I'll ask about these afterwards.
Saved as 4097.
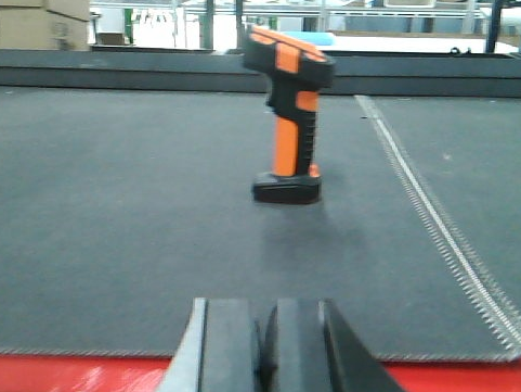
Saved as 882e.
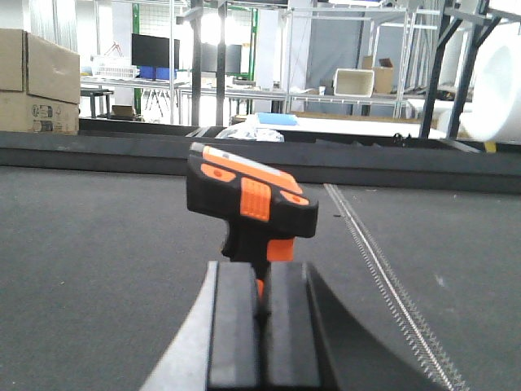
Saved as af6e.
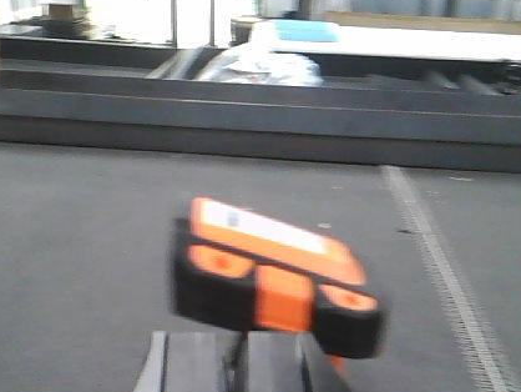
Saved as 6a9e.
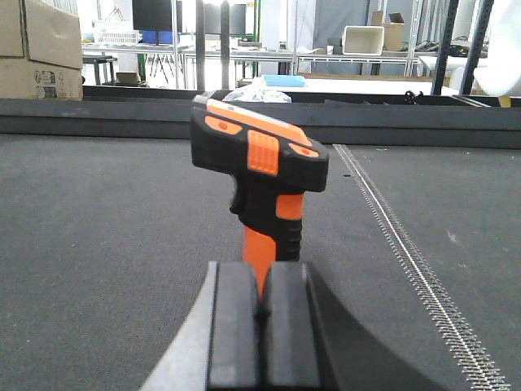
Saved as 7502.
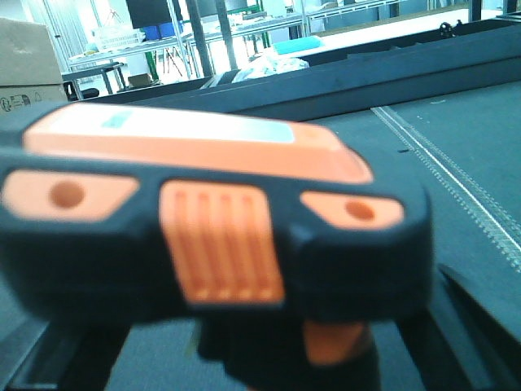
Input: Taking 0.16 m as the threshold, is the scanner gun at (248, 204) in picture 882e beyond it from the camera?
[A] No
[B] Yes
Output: [B] Yes
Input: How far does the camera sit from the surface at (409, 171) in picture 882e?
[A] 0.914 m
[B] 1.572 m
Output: [A] 0.914 m
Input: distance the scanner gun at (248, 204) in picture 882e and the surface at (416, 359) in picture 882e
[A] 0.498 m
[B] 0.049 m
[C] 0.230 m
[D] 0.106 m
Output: [C] 0.230 m
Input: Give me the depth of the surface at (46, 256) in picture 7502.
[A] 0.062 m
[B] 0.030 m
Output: [A] 0.062 m
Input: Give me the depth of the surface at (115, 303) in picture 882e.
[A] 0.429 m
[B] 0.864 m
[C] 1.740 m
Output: [A] 0.429 m
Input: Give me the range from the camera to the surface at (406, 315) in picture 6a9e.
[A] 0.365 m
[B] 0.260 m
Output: [A] 0.365 m
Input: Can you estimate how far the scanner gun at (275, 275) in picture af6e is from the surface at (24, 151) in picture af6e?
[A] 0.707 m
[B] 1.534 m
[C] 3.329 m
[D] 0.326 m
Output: [A] 0.707 m
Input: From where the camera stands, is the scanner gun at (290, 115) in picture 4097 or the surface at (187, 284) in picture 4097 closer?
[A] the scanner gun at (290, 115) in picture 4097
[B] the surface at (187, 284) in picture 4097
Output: [B] the surface at (187, 284) in picture 4097
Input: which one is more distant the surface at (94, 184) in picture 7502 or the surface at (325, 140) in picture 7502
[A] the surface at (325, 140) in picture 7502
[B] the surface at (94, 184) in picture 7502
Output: [A] the surface at (325, 140) in picture 7502
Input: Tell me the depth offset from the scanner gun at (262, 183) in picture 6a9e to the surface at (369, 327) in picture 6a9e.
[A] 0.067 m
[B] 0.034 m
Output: [A] 0.067 m
